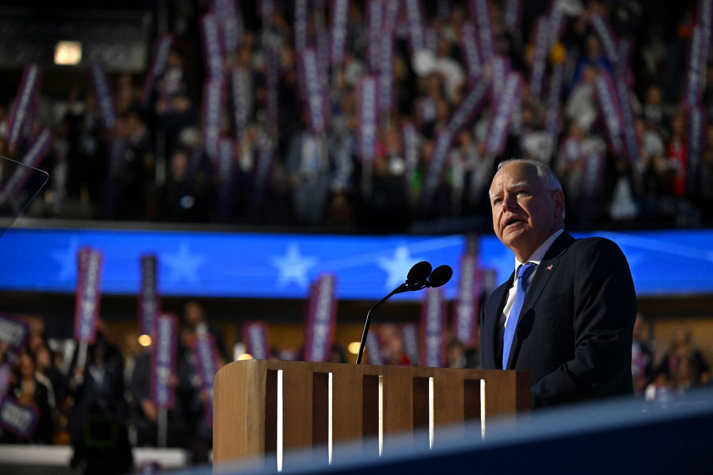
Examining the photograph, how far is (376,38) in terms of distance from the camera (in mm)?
17078

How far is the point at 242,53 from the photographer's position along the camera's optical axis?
16.8m

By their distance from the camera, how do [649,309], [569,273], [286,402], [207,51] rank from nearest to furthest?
1. [286,402]
2. [569,273]
3. [649,309]
4. [207,51]

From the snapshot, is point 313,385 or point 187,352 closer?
point 313,385

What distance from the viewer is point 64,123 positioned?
51.1 feet

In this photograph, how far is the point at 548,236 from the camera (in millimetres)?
4125

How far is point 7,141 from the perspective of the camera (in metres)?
14.8

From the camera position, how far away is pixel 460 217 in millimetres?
14703

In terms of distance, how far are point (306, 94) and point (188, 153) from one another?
4.75 feet

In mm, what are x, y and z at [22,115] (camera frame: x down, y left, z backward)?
(-986, 2693, -15195)

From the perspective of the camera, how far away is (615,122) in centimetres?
1517

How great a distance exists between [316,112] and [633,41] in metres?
3.14

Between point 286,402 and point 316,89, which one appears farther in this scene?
point 316,89

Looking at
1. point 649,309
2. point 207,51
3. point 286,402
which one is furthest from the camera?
point 207,51

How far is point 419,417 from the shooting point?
10.1 feet

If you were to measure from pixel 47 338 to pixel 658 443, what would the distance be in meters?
13.1

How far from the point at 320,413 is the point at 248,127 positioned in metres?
13.0

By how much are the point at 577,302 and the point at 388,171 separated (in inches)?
454

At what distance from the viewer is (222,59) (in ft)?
54.9

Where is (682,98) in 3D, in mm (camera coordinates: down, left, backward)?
(-1165, -2725, -15742)

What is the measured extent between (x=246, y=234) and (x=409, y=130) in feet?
5.78

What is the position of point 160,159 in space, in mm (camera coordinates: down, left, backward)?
(-648, 1620, -15586)

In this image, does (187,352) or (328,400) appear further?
(187,352)
